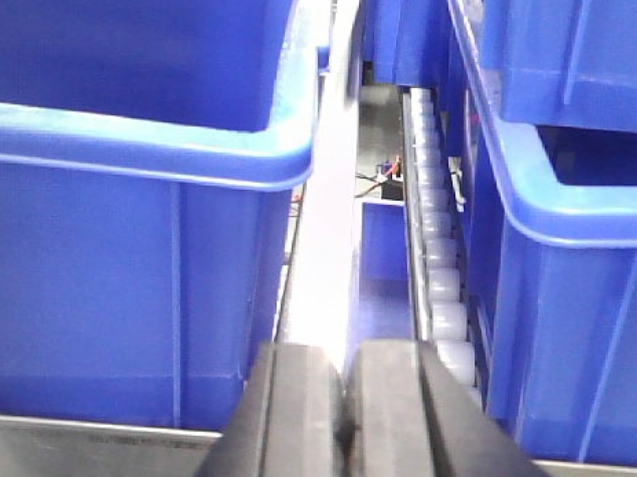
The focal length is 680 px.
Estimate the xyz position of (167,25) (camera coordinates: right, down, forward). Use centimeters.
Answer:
(-12.2, -17.3, 54.7)

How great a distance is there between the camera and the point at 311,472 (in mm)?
85

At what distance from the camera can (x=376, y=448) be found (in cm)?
9.0

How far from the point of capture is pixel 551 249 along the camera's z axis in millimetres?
264

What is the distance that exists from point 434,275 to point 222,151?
29.3 centimetres

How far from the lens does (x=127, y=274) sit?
0.276 meters

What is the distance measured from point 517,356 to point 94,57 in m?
0.422

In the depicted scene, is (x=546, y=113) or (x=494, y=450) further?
(x=546, y=113)

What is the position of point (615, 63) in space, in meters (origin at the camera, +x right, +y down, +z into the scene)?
(0.139, -0.082, 0.313)

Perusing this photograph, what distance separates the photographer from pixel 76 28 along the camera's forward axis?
55.0 centimetres

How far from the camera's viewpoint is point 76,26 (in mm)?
549

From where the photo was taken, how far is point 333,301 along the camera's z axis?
399mm

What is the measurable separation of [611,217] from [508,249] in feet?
0.200

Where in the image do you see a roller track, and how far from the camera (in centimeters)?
(436, 253), 52.4 centimeters

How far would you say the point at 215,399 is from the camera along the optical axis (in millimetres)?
331

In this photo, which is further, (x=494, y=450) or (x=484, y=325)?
(x=484, y=325)

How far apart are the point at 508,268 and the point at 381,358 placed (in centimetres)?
21.0

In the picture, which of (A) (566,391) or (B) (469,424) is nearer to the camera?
(B) (469,424)
